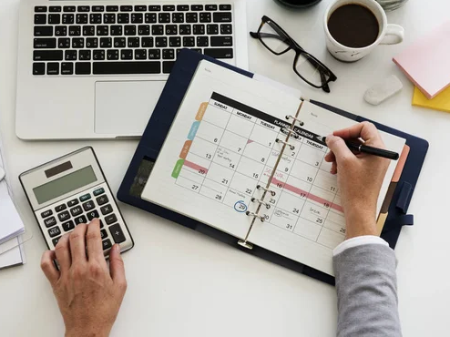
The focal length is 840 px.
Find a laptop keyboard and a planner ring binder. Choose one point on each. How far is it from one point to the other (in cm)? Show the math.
Laptop keyboard: at (127, 37), depth ≈ 116.3 cm
Planner ring binder: at (274, 169), depth ≈ 112.1 cm
Offset across the image ≈ 27.0 cm
Depth offset = 116.3 − 112.1 = 4.2 cm
Distance = √(offset across the image² + depth offset²) = √(27.0² + 4.2²) = 27.3 cm
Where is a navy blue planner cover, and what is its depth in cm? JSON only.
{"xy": [166, 123], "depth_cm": 113.4}
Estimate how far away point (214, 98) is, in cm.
113.8
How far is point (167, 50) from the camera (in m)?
1.17
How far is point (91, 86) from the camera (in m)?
1.15
